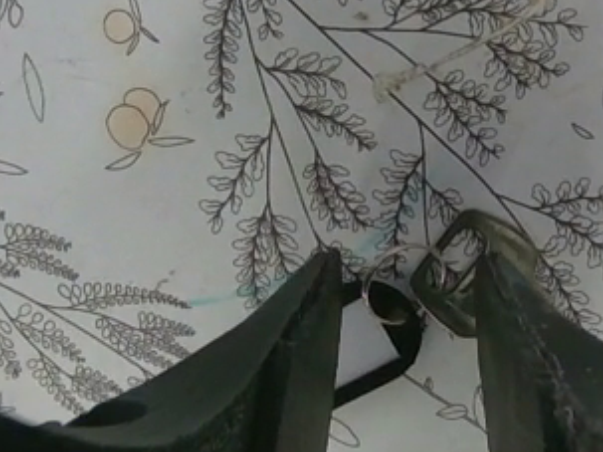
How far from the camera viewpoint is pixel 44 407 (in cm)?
18.5

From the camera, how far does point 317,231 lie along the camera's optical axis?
0.533ft

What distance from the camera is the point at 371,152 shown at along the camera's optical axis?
0.157m

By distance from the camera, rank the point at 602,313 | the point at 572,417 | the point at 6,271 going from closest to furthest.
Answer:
1. the point at 572,417
2. the point at 602,313
3. the point at 6,271

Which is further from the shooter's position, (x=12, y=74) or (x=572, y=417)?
(x=12, y=74)

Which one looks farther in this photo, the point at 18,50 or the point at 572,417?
the point at 18,50

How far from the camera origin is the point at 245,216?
165 mm

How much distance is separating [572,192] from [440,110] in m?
0.031

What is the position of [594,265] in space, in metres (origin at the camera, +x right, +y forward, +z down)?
(0.059, 0.151, 0.008)

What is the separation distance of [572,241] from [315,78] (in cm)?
6.1

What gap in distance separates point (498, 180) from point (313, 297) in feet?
0.171

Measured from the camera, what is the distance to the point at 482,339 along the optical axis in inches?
5.57

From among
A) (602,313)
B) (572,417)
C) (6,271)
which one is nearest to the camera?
(572,417)

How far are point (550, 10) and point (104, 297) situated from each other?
111mm

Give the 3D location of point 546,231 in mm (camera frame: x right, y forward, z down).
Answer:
(49, 152, 1)

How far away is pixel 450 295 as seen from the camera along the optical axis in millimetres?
158

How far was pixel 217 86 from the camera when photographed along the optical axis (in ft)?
0.528

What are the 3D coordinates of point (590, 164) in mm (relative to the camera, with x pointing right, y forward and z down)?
(57, 147, -12)

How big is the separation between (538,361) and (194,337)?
9.8 centimetres

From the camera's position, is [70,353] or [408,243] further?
[70,353]

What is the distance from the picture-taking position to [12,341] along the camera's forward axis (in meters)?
0.183

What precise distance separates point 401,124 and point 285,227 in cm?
3.2

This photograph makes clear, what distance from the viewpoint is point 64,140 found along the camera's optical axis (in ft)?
0.559
